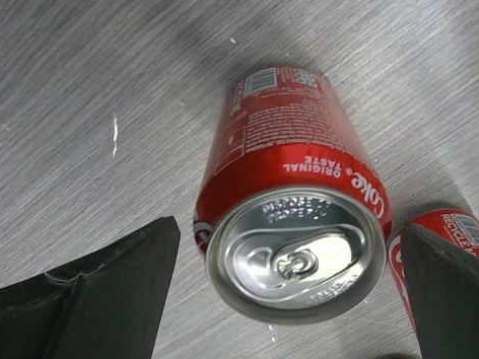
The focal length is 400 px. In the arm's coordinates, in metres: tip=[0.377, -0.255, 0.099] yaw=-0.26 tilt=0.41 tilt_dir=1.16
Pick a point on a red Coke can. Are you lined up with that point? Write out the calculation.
Red Coke can: pixel (292, 222)
Going straight down, the gripper lands at: (288, 226)
Offset right in the picture ~ -0.001 m
Offset up in the picture ~ 0.022 m
Picture right, in the arm's axes = (cos(yaw), sin(yaw)) = (cos(-0.26), sin(-0.26)) = (0.966, -0.257)
Picture up, in the arm's axes = (-sin(yaw), cos(yaw)) = (0.257, 0.966)
Move = offset right * picture right + offset up * picture up = -0.001 * (0.966, -0.257) + 0.022 * (0.257, 0.966) = (0.005, 0.022) m
Goal = tip + move = (0.377, -0.255) + (0.005, 0.022) = (0.382, -0.233) m
Length of the move = sqrt(0.005**2 + 0.022**2) = 0.023 m
Lined up (within 0.02 m)? 0.023 >= 0.02, so no
